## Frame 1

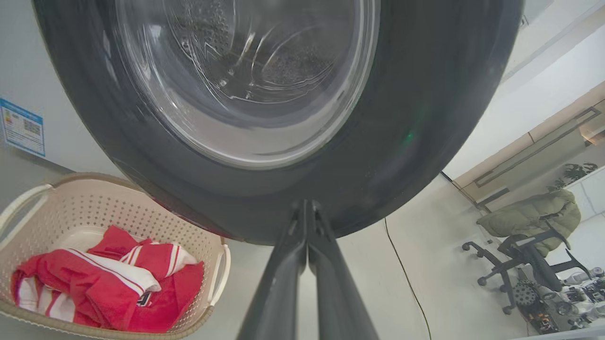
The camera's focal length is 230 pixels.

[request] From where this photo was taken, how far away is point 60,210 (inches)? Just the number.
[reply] 13.7
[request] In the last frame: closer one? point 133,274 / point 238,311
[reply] point 133,274
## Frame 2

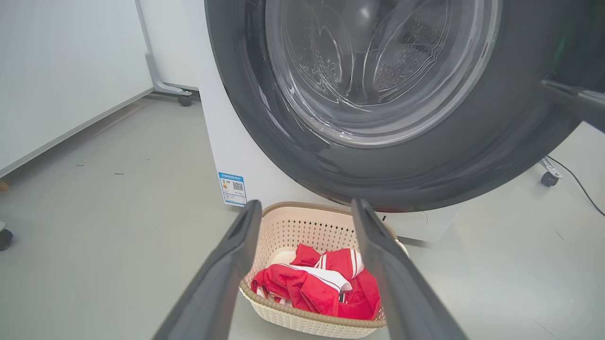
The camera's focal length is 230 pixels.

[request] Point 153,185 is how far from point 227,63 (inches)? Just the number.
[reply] 16.4
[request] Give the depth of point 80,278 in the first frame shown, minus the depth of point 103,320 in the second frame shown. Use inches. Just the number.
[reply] -2.9
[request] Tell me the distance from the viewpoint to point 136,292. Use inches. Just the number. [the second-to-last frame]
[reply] 13.4
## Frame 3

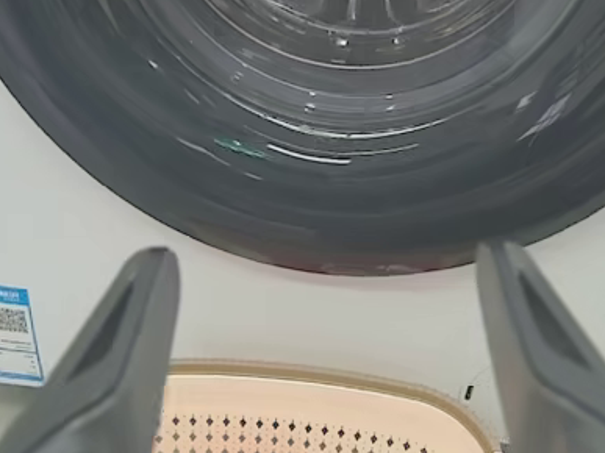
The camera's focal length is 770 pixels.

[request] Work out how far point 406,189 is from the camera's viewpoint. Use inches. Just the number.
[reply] 18.1
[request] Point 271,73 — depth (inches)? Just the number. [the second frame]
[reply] 14.9
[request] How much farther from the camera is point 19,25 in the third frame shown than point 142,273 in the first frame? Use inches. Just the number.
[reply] 2.9
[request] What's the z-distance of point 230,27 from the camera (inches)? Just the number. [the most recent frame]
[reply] 18.3
